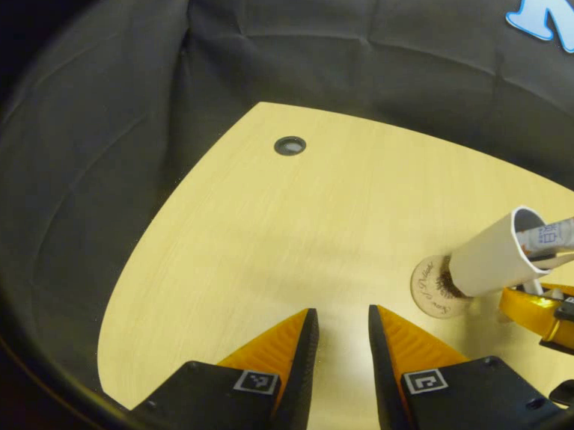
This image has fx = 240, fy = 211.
[request] I'm trying to figure out if the spot at (365,201) or the spot at (438,131) is closer to the camera. Which?
[reply] The spot at (365,201)
[request] Let me know whether the light wooden desktop at (277,231) is farther from the camera than 5 inches. Yes or no?
[reply] Yes
[request] From the camera's point of view, is the spot at (394,201) more than 17 inches away? Yes or no?
[reply] No
[request] depth of the spot at (392,200)
Give it in inches. Round it. Write numbers in words.
[reply] Twelve inches
